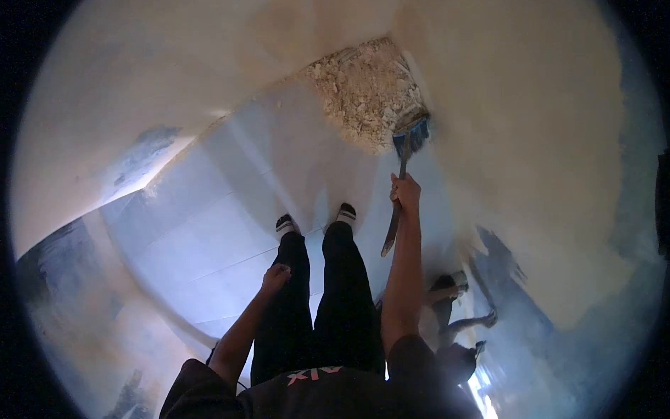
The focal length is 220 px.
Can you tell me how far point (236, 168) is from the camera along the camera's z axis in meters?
1.129

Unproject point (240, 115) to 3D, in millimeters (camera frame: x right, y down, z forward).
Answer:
(-512, -502, 1013)

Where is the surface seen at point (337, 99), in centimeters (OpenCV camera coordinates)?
(0.9, -53.5, 95.8)

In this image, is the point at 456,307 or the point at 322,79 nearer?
the point at 322,79

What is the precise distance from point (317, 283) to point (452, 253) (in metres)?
0.909

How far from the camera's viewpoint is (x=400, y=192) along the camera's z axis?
1.600 feet

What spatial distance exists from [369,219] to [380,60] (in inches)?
33.08

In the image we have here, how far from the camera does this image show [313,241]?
1175mm

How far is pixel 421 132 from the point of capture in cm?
100.6

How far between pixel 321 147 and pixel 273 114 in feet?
1.016

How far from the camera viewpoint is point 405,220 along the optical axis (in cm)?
46.4

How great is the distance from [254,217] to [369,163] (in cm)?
71.1

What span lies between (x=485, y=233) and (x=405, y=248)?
2.086 feet

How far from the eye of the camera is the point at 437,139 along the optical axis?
98.2 cm

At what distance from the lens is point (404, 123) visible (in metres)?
0.960

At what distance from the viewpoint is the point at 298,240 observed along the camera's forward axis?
3.899 ft

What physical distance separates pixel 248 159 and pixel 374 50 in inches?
34.89

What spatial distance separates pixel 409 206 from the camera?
473 millimetres

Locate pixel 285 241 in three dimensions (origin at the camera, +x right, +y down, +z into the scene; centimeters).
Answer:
(-28.0, 18.3, 120.7)
